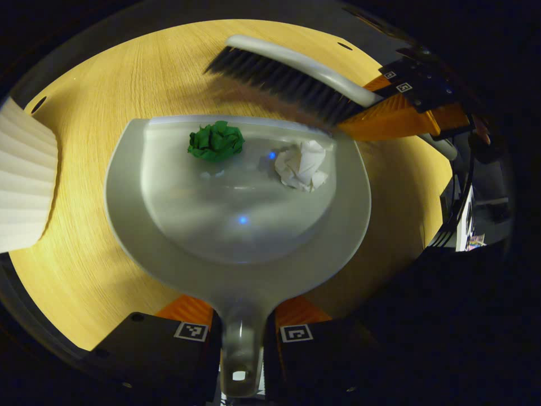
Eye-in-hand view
Query: Find the real distance, not the image one, between the dustpan at <236, 225> and the spot at pixel <223, 197>. No need to be exact.
Result: 3 centimetres
Query: Does the camera see the dustpan at <236, 225> from a shorter distance than the spot at pixel <277, 314>? Reply YES or NO.
Result: NO
Query: Estimate the distance that separates the spot at pixel <222, 235> and the spot at pixel <108, 210>. No need to be exact.
Result: 10 centimetres
Query: The spot at pixel <310, 215> — depth? No need to be exact.
Result: 17 centimetres
Query: Find the distance between the spot at pixel <210, 252> and the camera. No need to be exact.
Result: 14 centimetres
Query: Compared with the spot at pixel <222, 235>, is the spot at pixel <108, 210> closer to the camera? Reply YES or NO.
Result: YES
Query: If I'm looking through this camera, how far away is the spot at pixel <223, 197>? No need to be exact.
Result: 16 centimetres
Query: Need depth of the spot at pixel <239, 223> from the camera. No need to be exact.
Result: 16 centimetres
